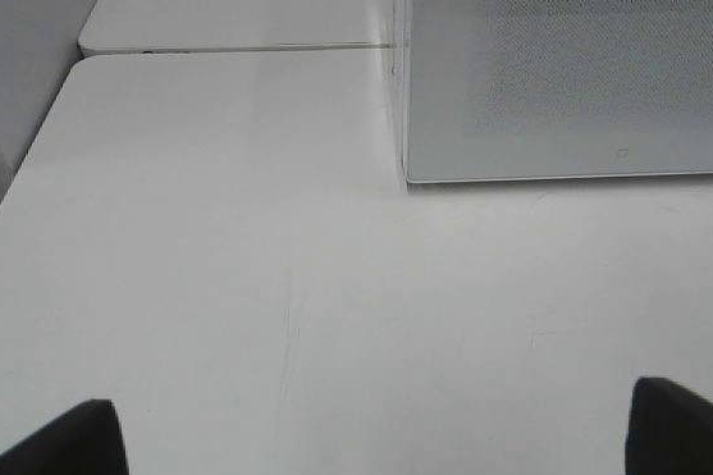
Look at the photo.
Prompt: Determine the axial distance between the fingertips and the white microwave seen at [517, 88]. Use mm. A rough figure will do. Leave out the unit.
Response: 385

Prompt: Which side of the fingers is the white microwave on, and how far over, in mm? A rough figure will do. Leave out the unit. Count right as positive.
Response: 107

